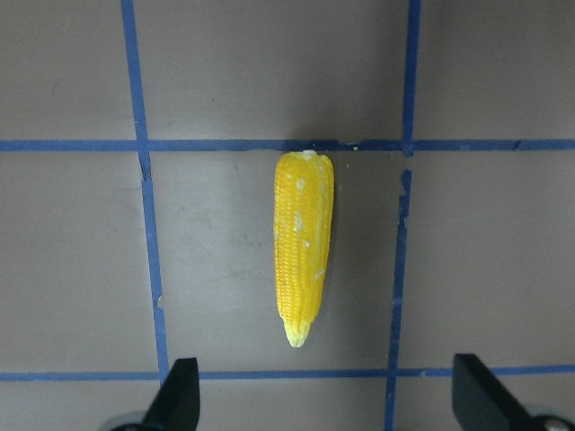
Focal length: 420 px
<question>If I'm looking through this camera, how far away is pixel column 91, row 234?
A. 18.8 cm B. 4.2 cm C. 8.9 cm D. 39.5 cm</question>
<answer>D</answer>
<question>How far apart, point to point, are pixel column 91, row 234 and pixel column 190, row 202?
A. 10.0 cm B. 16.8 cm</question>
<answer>A</answer>
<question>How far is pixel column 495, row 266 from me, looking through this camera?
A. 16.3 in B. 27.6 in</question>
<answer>A</answer>
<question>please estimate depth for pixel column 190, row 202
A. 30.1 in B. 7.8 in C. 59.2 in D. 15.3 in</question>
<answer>D</answer>
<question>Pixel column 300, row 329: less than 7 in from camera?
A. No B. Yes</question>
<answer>A</answer>
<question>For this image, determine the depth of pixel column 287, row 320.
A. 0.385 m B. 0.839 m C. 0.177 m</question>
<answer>A</answer>
